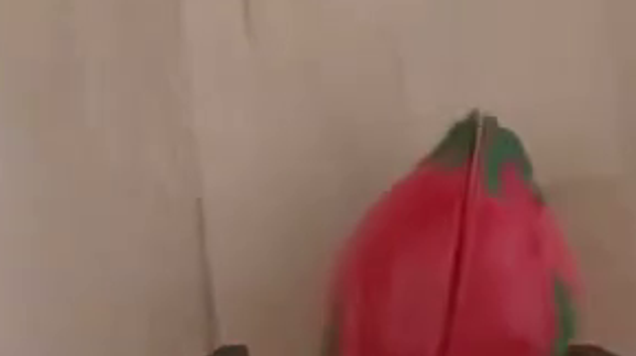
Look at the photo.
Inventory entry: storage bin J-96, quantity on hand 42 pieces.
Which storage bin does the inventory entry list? The entry lists storage bin J-96.
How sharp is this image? The image is soft and blurry, with little fine detail.
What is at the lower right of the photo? A red and green fruit-like object
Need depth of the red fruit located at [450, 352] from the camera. about 0.113 m
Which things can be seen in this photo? Red and green fruit-like object, pale wood-like surface, dark tips at the bottom edge
